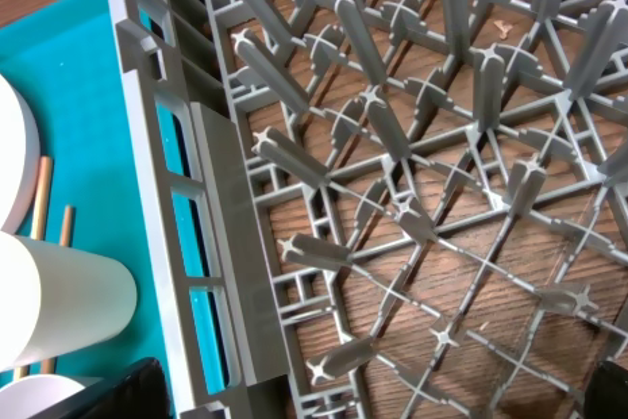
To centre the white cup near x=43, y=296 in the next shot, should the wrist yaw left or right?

left

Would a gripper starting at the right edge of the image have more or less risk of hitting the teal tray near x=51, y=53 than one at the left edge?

less

